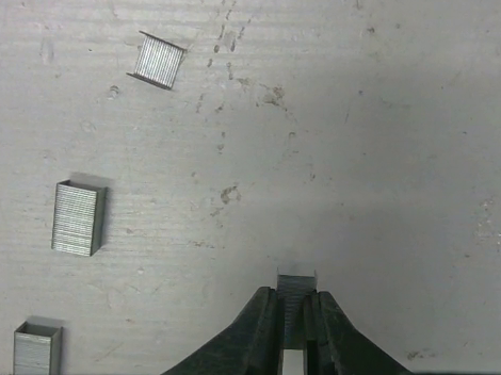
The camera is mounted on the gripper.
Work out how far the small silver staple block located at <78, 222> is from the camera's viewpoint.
Somewhere near 5.6 inches.

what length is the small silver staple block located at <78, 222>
I'd guess 0.9 inches.

